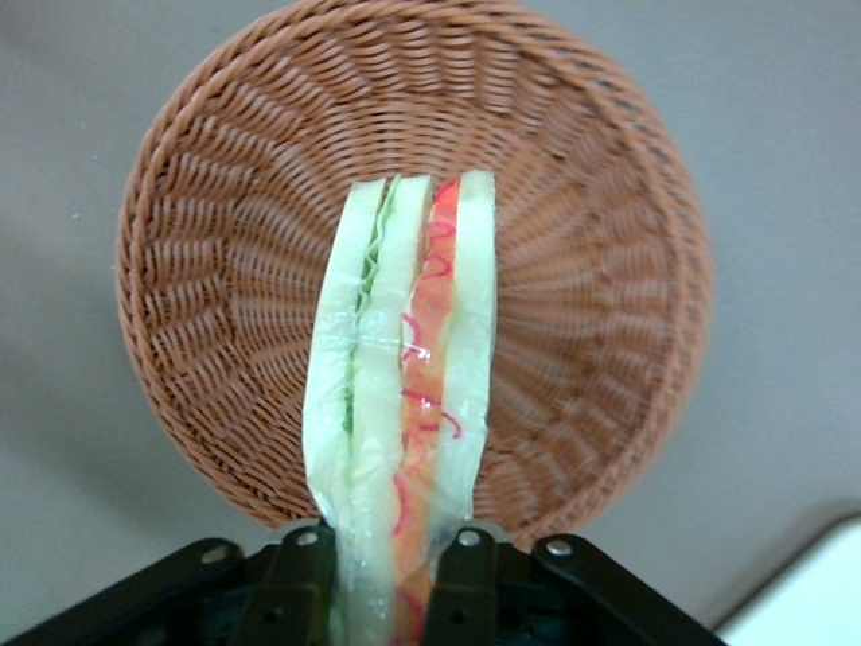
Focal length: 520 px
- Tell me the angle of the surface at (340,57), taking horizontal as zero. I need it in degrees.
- about 61 deg
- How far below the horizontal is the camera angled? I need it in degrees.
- about 75 deg
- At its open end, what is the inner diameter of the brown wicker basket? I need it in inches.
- about 10.6 inches
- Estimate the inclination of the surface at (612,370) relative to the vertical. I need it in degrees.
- about 30 deg
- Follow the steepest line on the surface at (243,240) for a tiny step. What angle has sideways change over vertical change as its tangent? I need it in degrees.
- about 87 deg
